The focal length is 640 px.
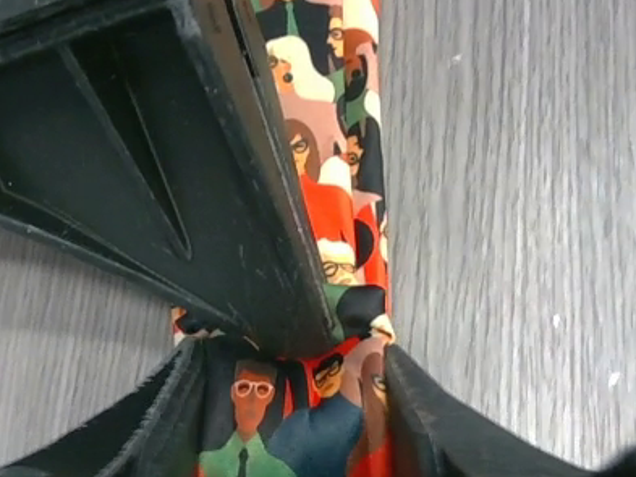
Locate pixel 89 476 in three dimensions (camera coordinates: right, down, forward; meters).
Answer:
(-0.026, 0.027, 0.071)

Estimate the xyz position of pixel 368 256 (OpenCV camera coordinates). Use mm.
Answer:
(11, 4, 141)

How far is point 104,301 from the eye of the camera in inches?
6.46

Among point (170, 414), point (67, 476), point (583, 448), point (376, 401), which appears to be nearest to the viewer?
point (67, 476)

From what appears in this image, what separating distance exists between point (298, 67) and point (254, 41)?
0.014m

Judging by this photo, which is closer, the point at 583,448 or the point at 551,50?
the point at 583,448

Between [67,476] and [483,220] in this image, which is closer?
[67,476]

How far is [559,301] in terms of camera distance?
0.156 metres

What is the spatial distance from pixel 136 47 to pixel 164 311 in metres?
0.075

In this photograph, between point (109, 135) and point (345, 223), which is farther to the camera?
point (345, 223)

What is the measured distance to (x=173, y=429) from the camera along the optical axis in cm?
9.2

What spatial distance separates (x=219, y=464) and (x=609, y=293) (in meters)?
0.102

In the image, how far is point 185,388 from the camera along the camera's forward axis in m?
0.109

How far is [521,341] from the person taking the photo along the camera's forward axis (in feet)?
0.502

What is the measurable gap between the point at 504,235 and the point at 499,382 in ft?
0.122

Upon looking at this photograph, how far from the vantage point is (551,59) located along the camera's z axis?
17.7 centimetres

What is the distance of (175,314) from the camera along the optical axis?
15.7cm

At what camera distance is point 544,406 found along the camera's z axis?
0.148 meters

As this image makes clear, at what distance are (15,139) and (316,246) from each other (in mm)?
60

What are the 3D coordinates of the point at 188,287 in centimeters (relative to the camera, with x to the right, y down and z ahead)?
(-2.6, 1.0, 12.6)

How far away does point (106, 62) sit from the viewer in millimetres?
108

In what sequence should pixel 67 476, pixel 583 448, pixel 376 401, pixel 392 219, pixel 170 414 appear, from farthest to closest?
1. pixel 392 219
2. pixel 583 448
3. pixel 376 401
4. pixel 170 414
5. pixel 67 476
